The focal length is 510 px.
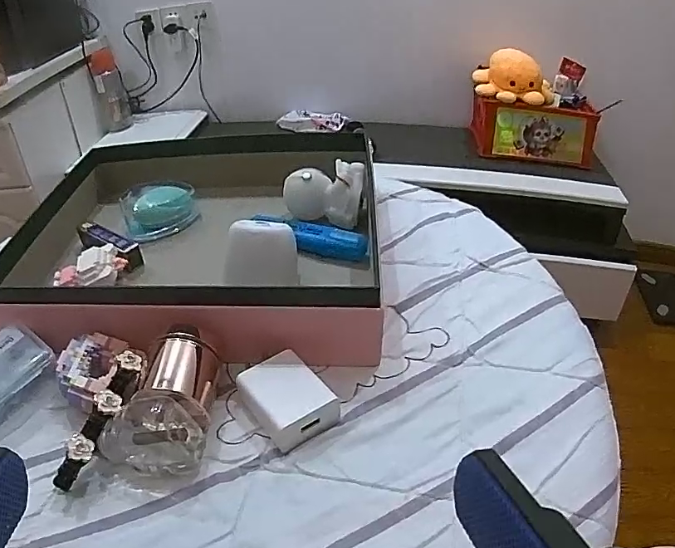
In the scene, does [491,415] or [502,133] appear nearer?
[491,415]

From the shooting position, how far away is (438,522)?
228 millimetres

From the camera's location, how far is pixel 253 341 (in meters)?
0.304

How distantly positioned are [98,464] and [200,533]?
7.7 centimetres

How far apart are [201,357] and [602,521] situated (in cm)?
24.5

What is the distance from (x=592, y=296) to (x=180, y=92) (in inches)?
52.25

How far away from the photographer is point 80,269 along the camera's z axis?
0.347 meters

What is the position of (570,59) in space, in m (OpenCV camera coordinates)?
(0.701, -0.618, 1.287)

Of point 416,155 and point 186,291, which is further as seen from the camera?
point 416,155

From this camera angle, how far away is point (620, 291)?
4.011 feet

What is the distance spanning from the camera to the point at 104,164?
0.479m

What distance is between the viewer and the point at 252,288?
0.285m

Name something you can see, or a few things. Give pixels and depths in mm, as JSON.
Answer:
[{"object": "glossy white square charger", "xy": [289, 401], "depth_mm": 269}, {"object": "blue cylinder", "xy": [326, 241], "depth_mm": 394}, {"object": "rounded white block", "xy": [262, 253], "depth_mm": 331}, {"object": "shiny rose-gold cap", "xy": [182, 367], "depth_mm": 270}, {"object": "pale grey figurine", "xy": [322, 193], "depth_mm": 419}, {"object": "small pink-and-white brick model", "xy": [92, 266], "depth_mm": 349}]

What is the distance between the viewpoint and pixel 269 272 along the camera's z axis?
333 millimetres

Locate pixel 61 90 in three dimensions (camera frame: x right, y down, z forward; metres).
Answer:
(-0.728, -0.522, 1.187)

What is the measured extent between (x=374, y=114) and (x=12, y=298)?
1.314 meters

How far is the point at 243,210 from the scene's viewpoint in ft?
1.514

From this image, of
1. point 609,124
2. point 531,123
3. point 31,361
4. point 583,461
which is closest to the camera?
point 583,461
